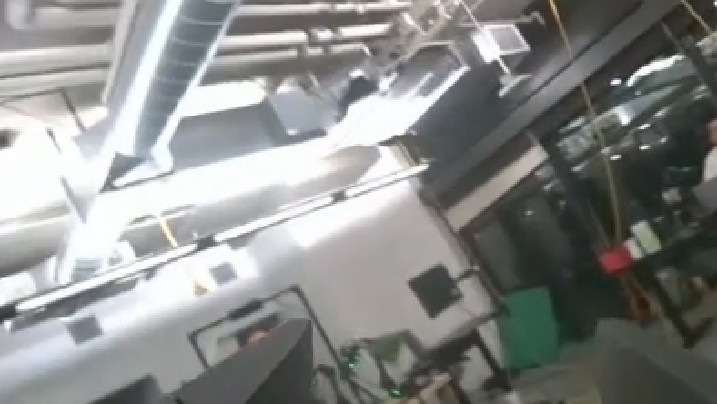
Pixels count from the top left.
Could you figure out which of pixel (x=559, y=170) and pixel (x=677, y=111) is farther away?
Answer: pixel (x=559, y=170)
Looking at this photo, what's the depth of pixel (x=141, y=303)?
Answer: Roughly 4.02 metres from the viewpoint.
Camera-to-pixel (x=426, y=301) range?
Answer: Looks like 4.06 metres.
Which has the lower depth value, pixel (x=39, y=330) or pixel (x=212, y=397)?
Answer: Pixel (x=212, y=397) is the nearer one.
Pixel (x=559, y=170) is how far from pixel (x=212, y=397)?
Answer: I'd say 4.85 metres.
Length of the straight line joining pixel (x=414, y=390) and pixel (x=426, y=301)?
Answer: Roughly 0.75 metres.
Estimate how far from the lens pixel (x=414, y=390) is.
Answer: Looks like 3.47 metres.
